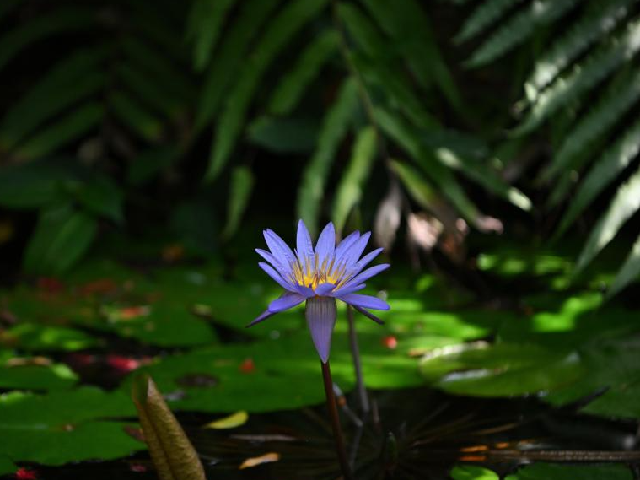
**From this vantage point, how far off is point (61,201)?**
1.90m

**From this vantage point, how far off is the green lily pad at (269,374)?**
1.34m

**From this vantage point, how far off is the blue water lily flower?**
0.98m

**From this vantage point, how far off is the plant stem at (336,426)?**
1.01m

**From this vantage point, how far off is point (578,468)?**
1.07m

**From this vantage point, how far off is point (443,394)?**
1.25m

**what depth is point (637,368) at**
1.23m

